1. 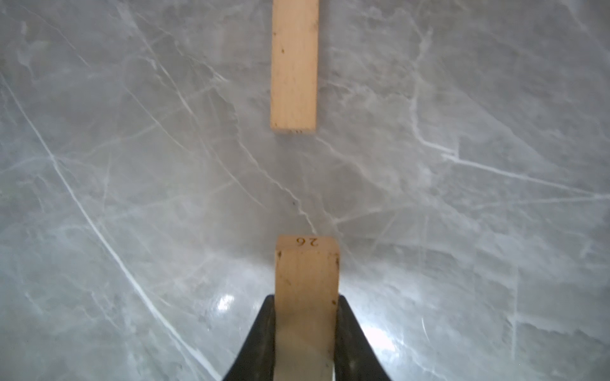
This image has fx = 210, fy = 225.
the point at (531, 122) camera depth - 4.7 inches
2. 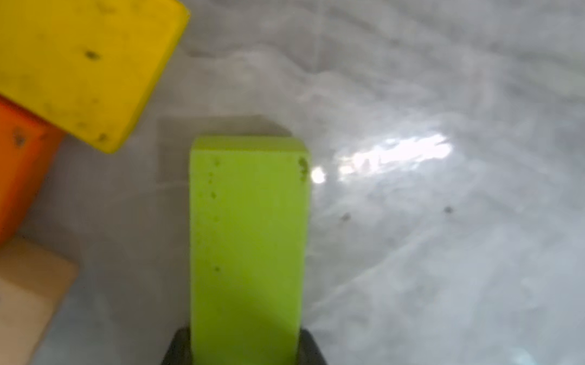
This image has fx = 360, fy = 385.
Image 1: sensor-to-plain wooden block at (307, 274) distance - 3.1 inches
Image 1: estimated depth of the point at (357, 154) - 4.9 inches
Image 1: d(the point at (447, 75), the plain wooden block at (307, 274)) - 5.0 inches
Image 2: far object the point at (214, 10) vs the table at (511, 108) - the table at (511, 108)
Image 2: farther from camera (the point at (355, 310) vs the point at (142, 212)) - the point at (355, 310)
